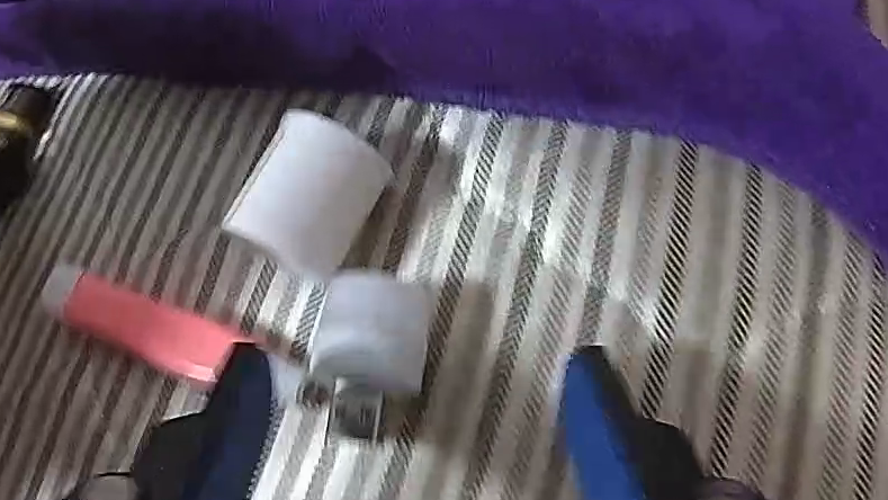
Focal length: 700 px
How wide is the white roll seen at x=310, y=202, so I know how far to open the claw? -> Approx. 2.8 centimetres.
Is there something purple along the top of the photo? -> Yes, there is.
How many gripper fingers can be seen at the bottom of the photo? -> Two fingers.
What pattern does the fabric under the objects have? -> It has light and dark stripes.
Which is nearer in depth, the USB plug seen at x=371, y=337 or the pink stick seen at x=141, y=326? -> The USB plug.
